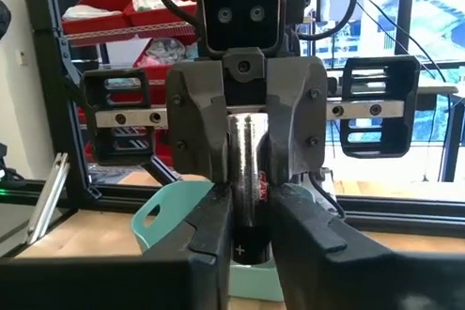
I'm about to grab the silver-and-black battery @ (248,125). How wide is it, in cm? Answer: About 1cm.
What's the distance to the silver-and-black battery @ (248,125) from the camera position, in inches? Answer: Approximately 4in.
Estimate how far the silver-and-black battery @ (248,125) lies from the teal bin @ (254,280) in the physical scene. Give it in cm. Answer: Straight line: 25cm.
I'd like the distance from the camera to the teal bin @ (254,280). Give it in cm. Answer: 30cm.
